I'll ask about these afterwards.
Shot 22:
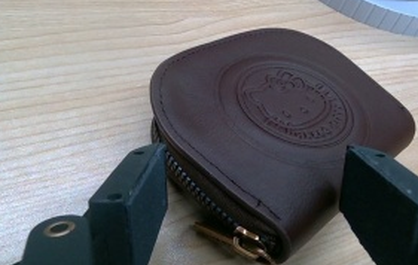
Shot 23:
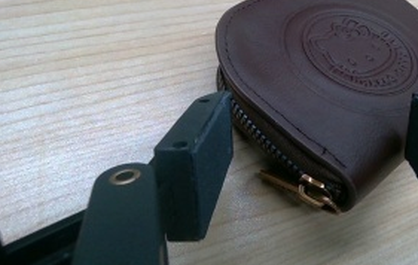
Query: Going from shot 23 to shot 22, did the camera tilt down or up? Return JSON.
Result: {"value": "up"}
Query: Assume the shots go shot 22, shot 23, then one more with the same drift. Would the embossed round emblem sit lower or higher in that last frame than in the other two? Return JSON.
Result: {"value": "higher"}
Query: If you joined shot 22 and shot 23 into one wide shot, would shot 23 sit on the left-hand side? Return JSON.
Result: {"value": "yes"}
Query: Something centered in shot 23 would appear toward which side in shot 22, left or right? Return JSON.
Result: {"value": "left"}
